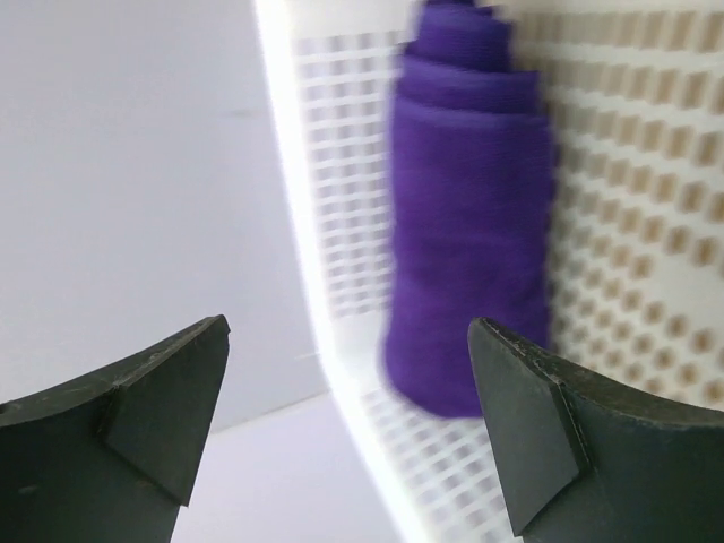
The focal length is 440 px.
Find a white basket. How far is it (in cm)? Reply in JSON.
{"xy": [635, 72], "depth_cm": 14.7}
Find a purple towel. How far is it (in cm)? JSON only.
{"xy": [471, 136], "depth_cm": 17.8}
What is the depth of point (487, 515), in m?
0.212
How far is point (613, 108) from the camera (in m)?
0.158
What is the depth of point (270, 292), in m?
0.281
